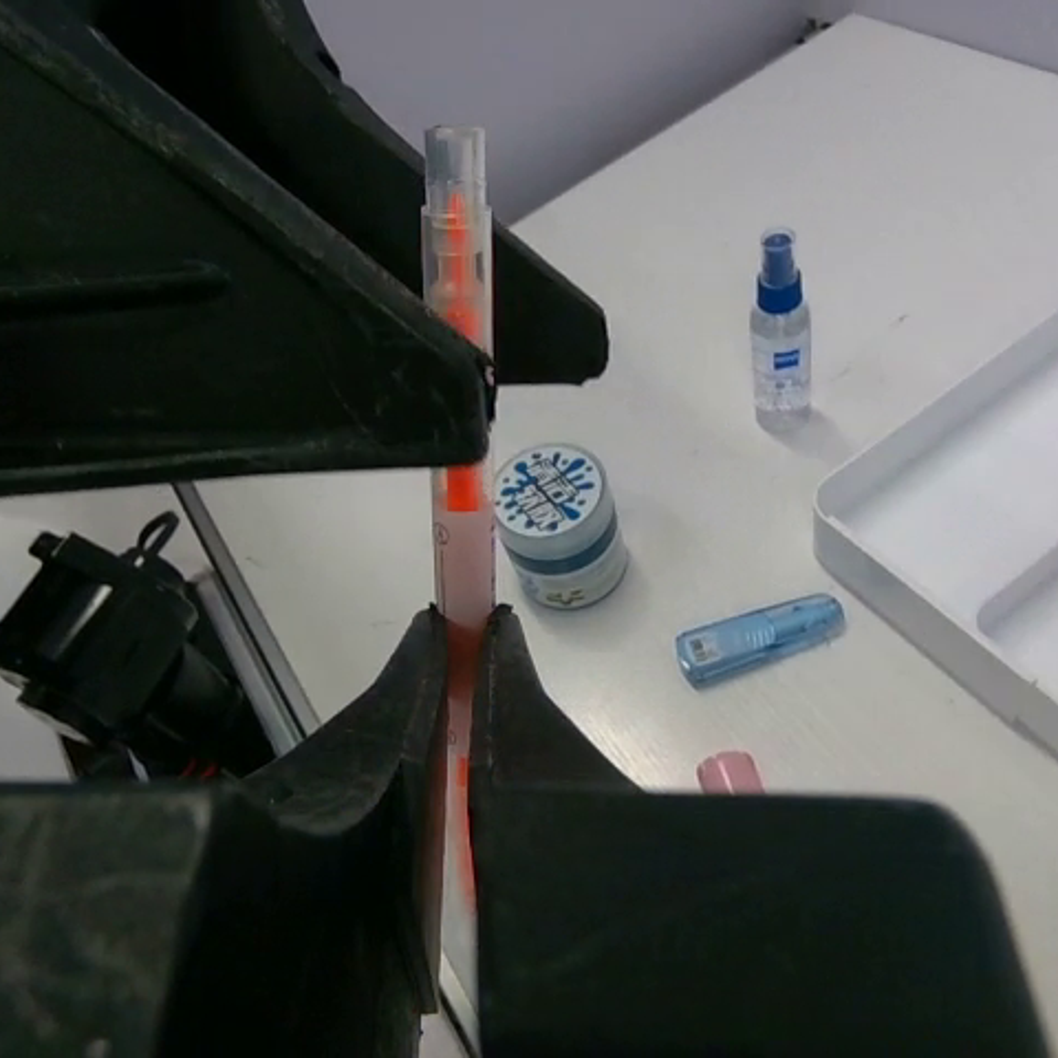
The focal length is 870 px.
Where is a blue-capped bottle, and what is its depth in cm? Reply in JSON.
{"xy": [779, 314], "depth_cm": 44.8}
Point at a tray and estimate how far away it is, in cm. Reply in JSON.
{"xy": [1015, 527], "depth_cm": 43.9}
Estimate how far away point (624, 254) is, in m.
0.649
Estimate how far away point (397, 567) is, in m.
0.534
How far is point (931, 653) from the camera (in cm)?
41.1
